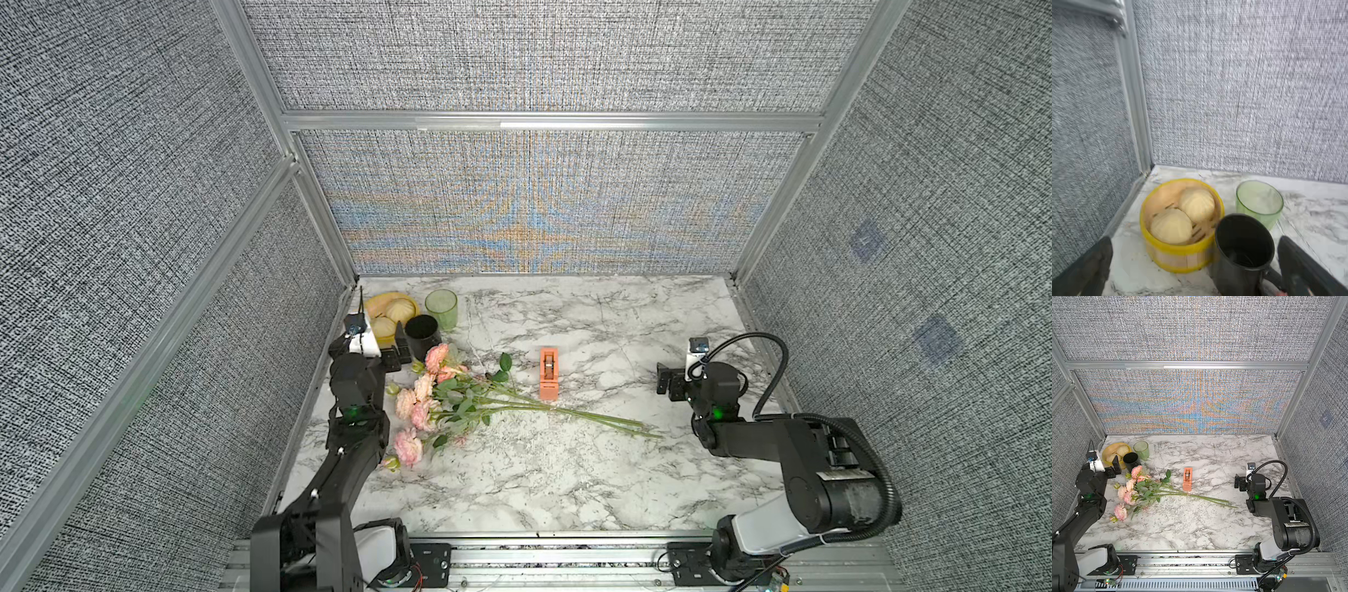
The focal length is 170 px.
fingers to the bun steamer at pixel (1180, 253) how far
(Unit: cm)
around 18.4 centimetres
